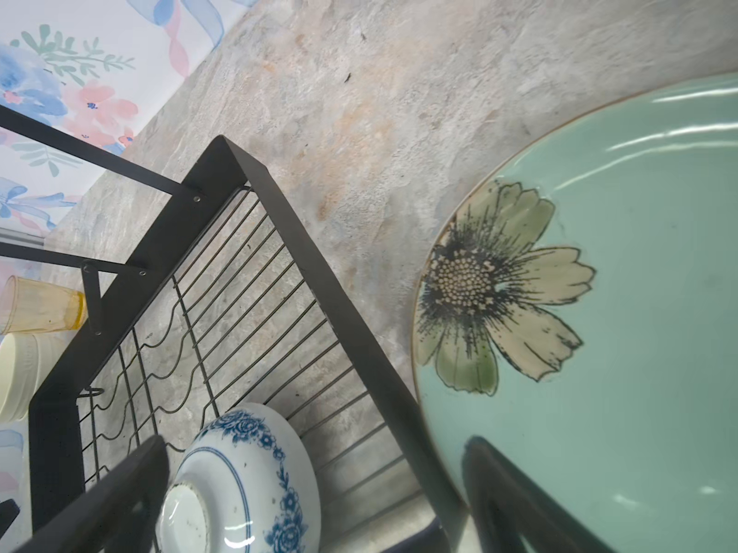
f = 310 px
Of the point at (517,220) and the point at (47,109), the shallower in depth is the point at (517,220).
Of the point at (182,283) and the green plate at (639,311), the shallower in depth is the green plate at (639,311).
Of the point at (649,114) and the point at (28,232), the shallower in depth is the point at (649,114).
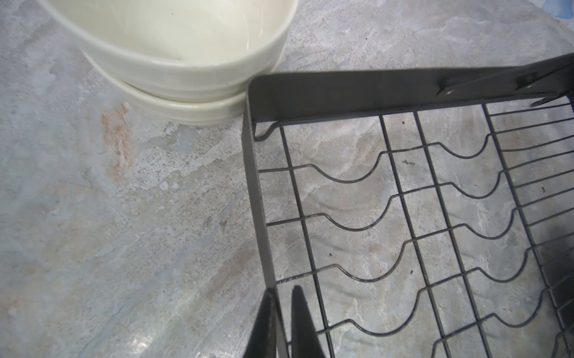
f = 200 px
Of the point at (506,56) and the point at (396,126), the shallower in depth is the point at (396,126).
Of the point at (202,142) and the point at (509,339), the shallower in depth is the point at (202,142).
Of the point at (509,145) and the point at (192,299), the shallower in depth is the point at (192,299).
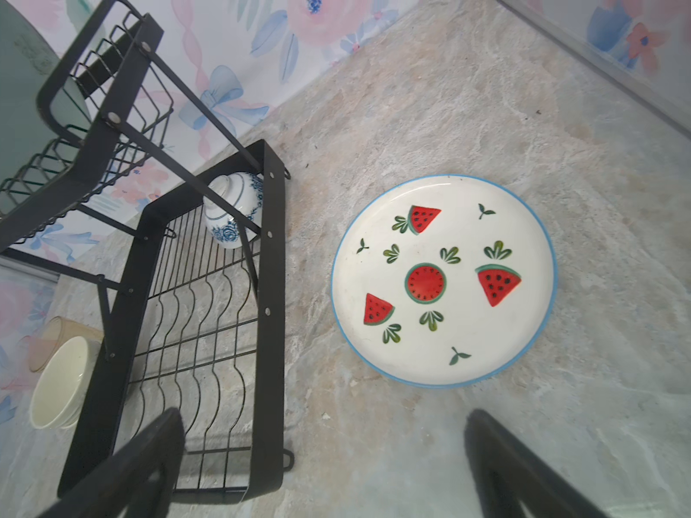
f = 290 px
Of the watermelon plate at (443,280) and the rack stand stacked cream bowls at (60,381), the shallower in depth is the watermelon plate.
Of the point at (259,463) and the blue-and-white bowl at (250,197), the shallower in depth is the point at (259,463).
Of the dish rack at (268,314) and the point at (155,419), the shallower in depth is the point at (155,419).
